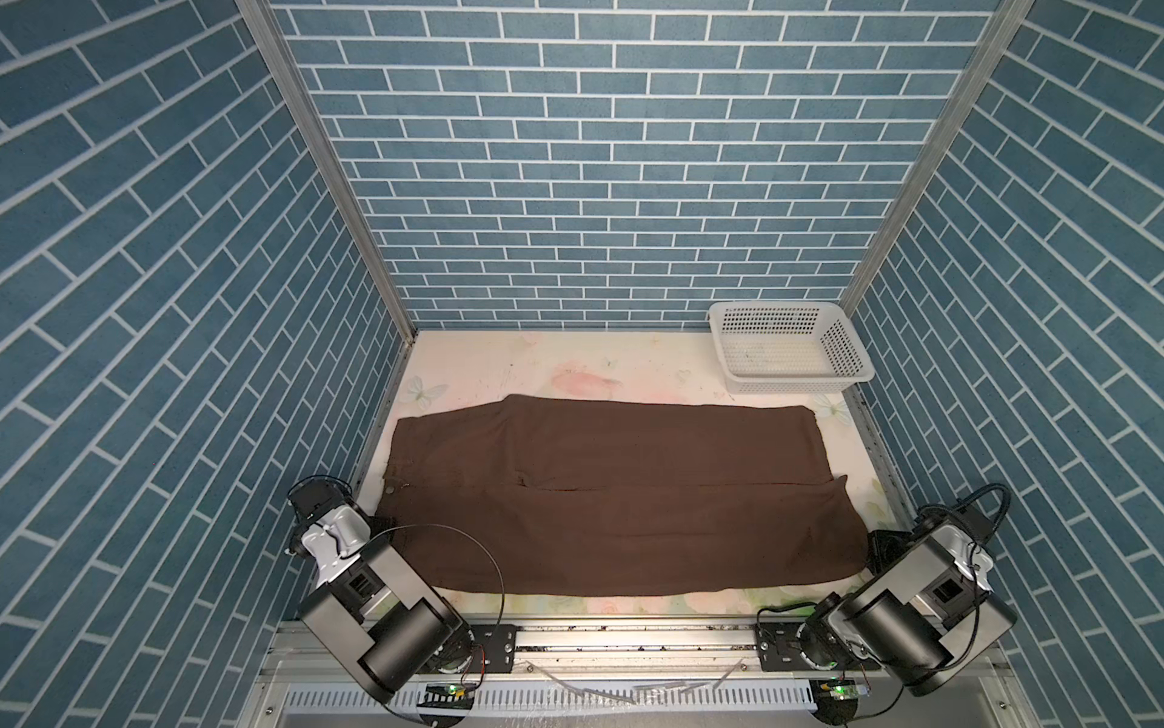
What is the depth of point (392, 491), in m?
0.922
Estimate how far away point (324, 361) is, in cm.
89.3
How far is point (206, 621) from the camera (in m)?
0.633
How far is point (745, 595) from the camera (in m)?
0.817
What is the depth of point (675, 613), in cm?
79.9
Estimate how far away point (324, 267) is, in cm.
90.1
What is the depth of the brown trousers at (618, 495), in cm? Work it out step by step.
True size ≈ 95.4 cm
Opposite edges: (388, 495), (847, 495)
Size in the image = 847 − 388 = 459 px
Focal length ≈ 450 px
Distance from the camera = focal length × true size / size in the image = 450 × 95.4 / 459 = 93.5 cm
